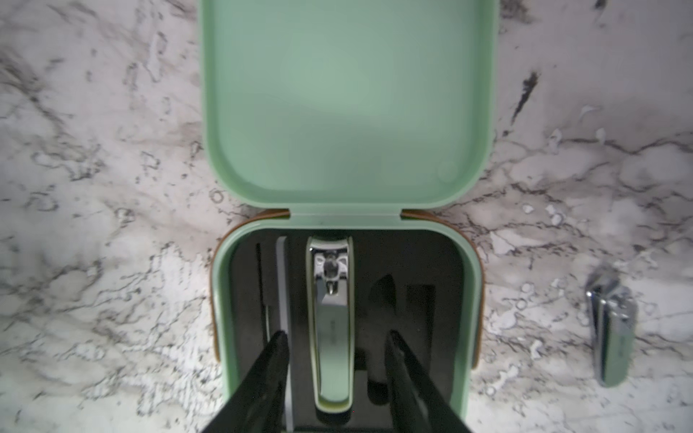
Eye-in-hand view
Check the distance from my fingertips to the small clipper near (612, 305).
I estimate 13.3 centimetres.

